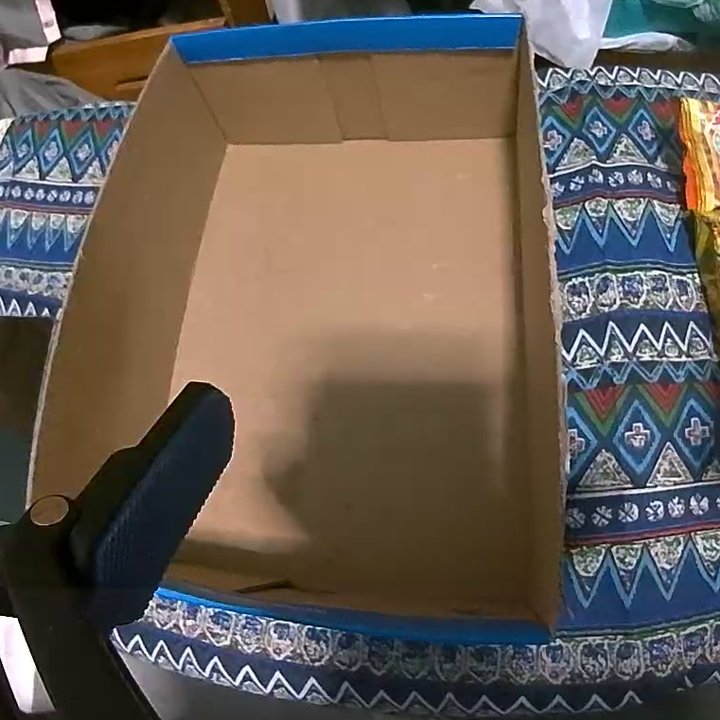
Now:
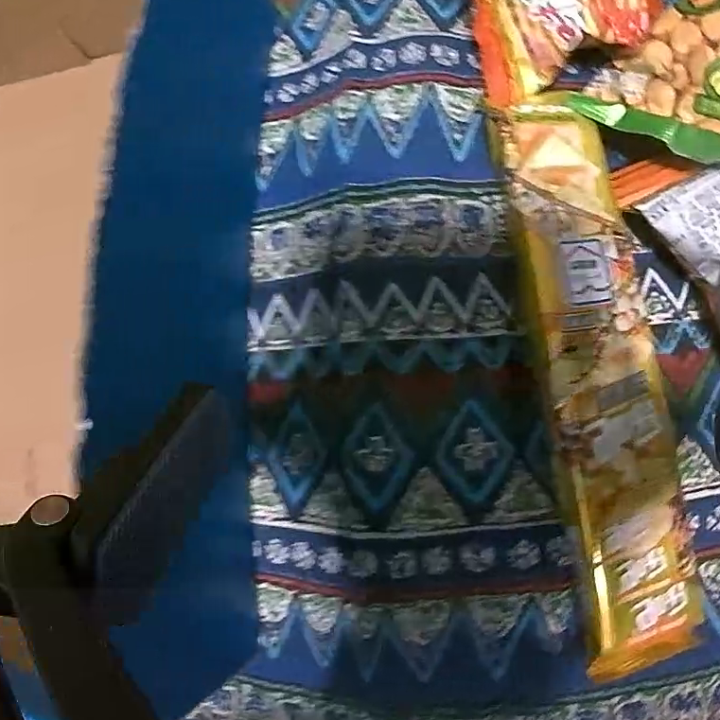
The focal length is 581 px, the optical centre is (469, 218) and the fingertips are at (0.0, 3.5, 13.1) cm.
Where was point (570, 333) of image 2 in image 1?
out of view
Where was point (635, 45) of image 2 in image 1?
out of view
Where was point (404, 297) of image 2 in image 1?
[649, 334]
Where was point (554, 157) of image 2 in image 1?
out of view
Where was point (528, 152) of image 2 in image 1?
out of view
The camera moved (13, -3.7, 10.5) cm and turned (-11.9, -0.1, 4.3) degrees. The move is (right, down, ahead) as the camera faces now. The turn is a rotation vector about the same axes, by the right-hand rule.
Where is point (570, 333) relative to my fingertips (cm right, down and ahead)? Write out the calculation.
Same point in image 1: out of view, so can't triangulate
Estimated depth: about 18.5 cm
Right of the camera = (x - centre x) * depth / focal length = (570 - 469) * 18.5 / 581 = 3.2 cm
Down from the camera = (y - centre y) * depth / focal length = (333 - 218) * 18.5 / 581 = 3.7 cm
Offset = (right, down, depth) - fingertips = (3.2, 3.7, 18.5) - (0.0, 3.5, 13.1) = (3.2, 0.2, 5.4) cm
If I closed now, would that point be between the fingertips? no
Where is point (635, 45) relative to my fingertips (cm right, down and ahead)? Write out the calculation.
Same point in image 1: out of view, so can't triangulate
Estimated depth: about 21.4 cm
Right of the camera: about 6.5 cm
Down from the camera: about -6.8 cm
Offset = (right, down, depth) - fingertips = (6.5, -6.8, 21.4) - (0.0, 3.5, 13.1) = (6.5, -10.3, 8.3) cm
If I closed now, would that point be between the fingertips? no
